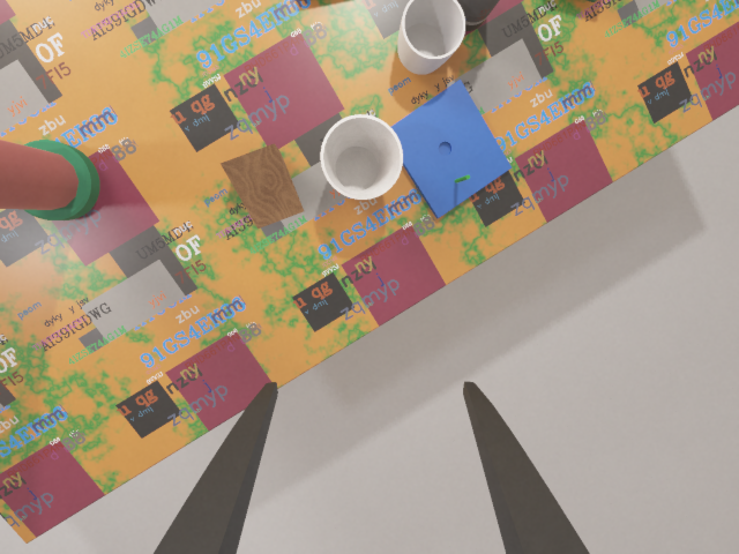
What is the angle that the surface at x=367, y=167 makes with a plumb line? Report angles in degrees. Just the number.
90
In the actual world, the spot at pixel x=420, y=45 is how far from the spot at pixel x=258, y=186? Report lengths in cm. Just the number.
26.2
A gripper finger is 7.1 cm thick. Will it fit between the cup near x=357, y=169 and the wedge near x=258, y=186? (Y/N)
N
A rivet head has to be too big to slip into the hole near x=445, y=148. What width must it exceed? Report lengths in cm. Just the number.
1.7
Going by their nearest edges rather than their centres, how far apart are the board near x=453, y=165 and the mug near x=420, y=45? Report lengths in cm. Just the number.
2.5
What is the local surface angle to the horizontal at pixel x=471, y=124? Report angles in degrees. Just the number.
0
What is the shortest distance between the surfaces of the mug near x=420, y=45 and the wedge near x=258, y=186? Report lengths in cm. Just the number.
18.0
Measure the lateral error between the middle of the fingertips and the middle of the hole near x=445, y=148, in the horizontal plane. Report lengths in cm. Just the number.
19.9
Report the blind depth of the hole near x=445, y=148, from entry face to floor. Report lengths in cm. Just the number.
0.5
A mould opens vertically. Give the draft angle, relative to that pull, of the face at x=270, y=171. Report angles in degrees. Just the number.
53
